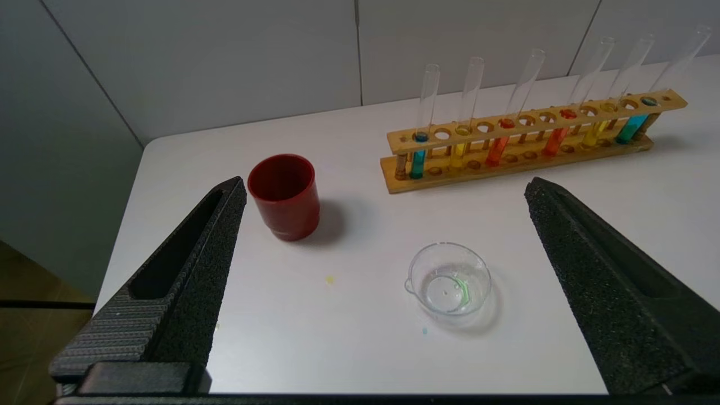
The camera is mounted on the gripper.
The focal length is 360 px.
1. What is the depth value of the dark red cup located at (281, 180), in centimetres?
Its depth is about 48.4 centimetres.
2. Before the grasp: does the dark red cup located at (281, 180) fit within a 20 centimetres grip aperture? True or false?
true
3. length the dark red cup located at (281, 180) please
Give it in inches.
Estimated 4.4 inches.
